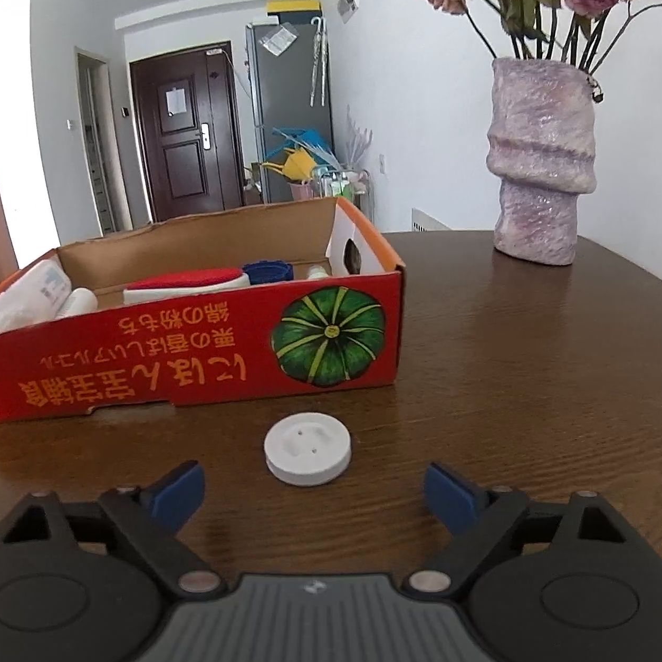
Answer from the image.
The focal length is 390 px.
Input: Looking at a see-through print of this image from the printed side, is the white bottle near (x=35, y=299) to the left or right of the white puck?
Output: left
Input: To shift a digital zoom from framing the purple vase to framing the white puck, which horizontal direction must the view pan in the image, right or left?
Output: left
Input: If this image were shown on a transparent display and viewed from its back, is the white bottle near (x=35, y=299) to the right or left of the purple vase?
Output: right
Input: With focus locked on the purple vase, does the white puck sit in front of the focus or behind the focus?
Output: in front of the focus
